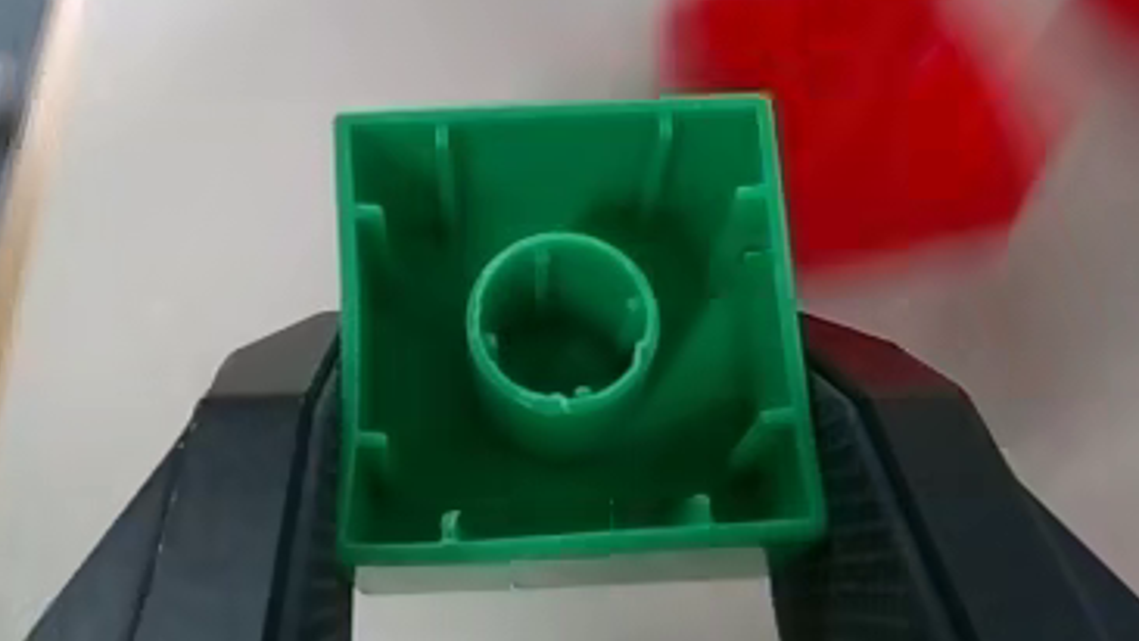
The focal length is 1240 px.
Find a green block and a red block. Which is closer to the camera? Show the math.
Green block: pixel (555, 359), depth ≈ 9.2 cm
Red block: pixel (907, 141), depth ≈ 12.4 cm
Comparison: 9.2 < 12.4
Answer: green block
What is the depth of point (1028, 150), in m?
0.125
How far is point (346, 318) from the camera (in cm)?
8.0
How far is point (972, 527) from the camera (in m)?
0.066
